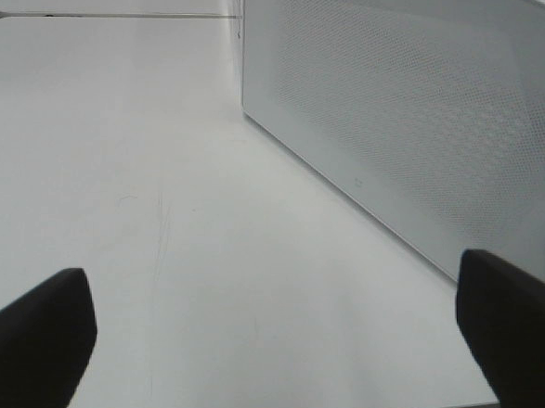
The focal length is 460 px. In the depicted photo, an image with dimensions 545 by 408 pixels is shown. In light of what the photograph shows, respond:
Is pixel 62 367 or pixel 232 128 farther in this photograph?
pixel 232 128

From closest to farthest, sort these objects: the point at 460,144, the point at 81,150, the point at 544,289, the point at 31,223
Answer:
the point at 544,289
the point at 460,144
the point at 31,223
the point at 81,150

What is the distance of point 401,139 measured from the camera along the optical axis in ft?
1.216

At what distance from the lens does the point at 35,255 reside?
0.409 metres

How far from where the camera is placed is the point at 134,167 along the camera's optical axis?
18.92 inches

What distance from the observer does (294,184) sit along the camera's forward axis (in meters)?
0.479

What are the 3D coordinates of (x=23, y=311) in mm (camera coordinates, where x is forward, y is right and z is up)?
(96, -51, -22)

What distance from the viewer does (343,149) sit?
0.432 metres

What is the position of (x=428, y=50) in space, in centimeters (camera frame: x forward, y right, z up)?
(31.1, 10.7, 10.6)

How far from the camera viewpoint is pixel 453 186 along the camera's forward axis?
0.356m

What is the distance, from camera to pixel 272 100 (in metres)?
0.477

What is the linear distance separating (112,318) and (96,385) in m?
0.051

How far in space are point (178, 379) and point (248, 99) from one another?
29.8cm

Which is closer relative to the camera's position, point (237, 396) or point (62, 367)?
point (62, 367)

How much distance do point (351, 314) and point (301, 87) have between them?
21.1cm

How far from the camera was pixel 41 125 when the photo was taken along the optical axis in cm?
51.0

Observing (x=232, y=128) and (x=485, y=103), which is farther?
(x=232, y=128)

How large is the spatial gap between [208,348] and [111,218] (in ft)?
0.521

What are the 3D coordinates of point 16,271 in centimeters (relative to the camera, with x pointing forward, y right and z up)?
(39.8, -21.7, -5.7)

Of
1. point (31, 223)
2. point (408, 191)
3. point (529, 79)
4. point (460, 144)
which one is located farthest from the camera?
point (31, 223)

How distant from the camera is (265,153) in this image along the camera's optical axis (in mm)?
505

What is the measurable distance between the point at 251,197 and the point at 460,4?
26.0 centimetres

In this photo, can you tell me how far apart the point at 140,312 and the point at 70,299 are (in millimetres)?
286
